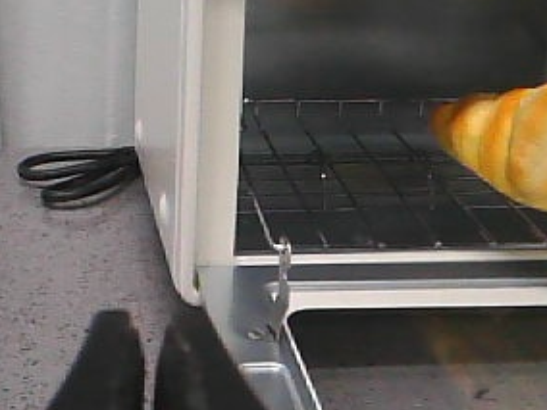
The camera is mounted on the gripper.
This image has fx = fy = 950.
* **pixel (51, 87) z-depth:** 27.3 in.
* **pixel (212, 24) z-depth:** 15.3 in.
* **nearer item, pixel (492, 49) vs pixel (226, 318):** Pixel (226, 318).
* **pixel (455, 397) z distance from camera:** 16.9 in.
